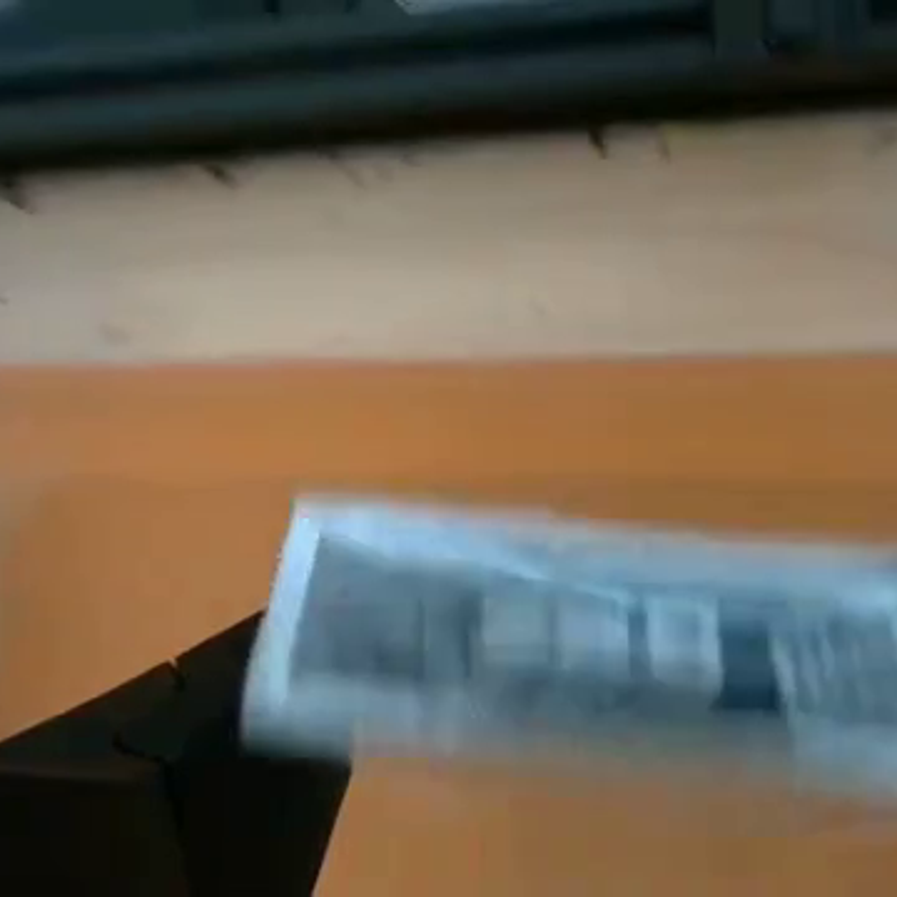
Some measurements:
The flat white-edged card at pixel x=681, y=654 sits 3.5 cm from the gripper's fingertips.
